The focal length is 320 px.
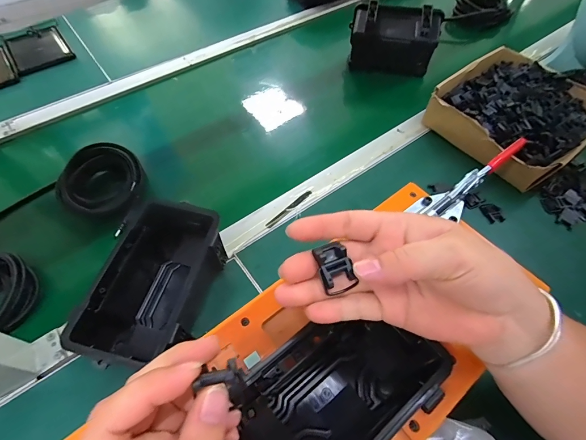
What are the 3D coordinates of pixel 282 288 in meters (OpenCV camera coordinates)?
(-0.007, 0.042, 0.199)

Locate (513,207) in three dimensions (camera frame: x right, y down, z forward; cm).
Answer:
(32.2, -1.8, 47.2)

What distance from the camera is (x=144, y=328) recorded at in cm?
37.0

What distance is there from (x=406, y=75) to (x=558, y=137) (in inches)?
12.05

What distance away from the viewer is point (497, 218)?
1.520 feet

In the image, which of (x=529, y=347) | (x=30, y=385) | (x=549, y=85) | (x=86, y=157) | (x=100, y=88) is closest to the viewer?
(x=529, y=347)

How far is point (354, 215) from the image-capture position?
0.223 m

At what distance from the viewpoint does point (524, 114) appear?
0.461m

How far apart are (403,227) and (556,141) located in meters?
0.399

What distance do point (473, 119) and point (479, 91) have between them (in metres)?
0.076

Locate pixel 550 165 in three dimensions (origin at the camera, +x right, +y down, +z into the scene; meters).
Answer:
(0.353, -0.075, 0.442)

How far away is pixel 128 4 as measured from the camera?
0.868m

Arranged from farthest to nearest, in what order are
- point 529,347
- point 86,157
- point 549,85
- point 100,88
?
point 100,88
point 549,85
point 86,157
point 529,347

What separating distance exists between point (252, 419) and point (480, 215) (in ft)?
1.326

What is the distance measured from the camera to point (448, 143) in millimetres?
546

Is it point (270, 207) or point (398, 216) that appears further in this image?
point (270, 207)

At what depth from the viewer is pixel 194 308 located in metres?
0.375

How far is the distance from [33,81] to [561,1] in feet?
4.580

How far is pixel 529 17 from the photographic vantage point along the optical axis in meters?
1.102

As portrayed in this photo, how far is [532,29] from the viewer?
42.94 inches

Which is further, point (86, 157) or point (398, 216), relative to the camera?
point (86, 157)

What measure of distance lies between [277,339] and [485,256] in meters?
0.172

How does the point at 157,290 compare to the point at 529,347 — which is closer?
the point at 529,347
